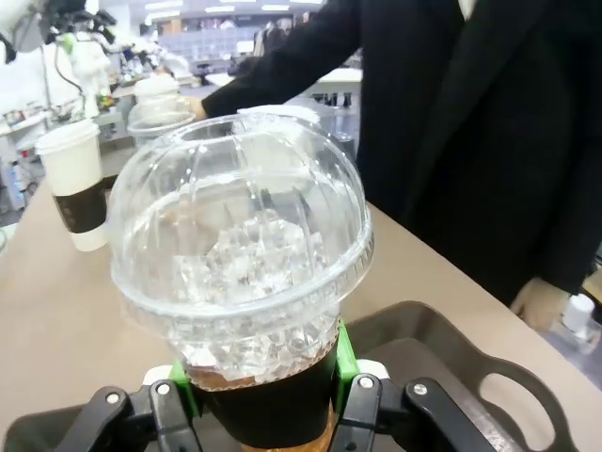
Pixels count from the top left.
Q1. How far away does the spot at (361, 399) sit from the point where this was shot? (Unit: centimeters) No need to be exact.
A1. ~9 centimeters.

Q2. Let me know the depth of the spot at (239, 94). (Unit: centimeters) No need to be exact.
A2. ~61 centimeters.

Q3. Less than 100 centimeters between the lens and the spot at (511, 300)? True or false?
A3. True.

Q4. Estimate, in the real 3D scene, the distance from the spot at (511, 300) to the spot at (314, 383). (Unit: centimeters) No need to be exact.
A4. ~50 centimeters.

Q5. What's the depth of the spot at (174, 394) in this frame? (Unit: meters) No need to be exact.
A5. ~0.09 meters.

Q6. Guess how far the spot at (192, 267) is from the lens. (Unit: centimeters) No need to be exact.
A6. ~8 centimeters.

